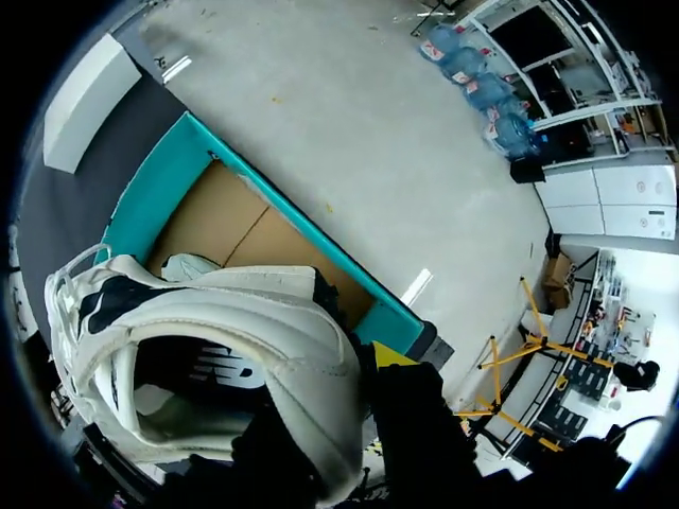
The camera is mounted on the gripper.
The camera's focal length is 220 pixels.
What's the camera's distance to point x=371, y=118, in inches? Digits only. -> 46.2
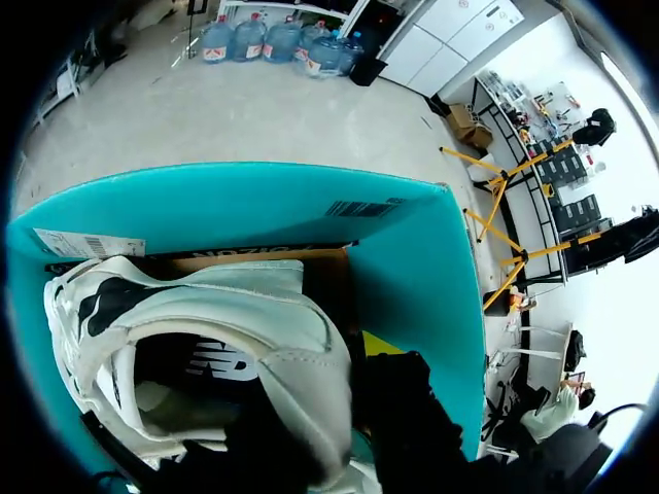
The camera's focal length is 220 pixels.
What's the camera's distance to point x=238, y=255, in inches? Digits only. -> 7.6
